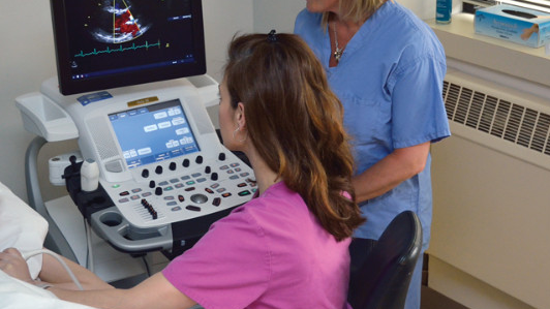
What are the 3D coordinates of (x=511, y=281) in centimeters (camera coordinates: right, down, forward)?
(70, 38, 256)

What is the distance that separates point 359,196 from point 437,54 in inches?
15.3

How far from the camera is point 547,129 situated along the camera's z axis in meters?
2.34

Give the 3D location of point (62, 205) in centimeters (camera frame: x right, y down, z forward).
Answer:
(-61, 15, 241)

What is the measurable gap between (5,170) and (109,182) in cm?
81

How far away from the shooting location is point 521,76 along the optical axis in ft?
7.97

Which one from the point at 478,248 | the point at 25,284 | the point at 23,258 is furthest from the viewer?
the point at 478,248

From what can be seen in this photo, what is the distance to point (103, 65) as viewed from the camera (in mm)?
2173

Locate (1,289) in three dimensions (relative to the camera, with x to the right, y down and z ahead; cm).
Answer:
(-45, 23, 138)

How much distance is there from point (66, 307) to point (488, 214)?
1.56 m

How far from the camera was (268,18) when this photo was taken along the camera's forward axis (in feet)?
9.98

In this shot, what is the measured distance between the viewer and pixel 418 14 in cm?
276

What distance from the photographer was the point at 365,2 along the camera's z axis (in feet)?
6.68

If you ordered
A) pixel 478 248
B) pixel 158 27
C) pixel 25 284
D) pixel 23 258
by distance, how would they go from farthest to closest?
pixel 478 248 → pixel 158 27 → pixel 23 258 → pixel 25 284

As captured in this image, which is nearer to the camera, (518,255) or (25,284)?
(25,284)

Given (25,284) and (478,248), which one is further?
(478,248)

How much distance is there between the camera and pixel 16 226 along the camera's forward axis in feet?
6.81

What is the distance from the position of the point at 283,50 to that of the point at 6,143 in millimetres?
1539

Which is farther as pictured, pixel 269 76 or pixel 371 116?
pixel 371 116

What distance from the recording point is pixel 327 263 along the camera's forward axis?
4.98 feet

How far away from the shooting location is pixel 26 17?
2.68 meters

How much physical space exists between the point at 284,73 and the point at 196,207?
666 mm

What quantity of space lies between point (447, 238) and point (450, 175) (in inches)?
8.5
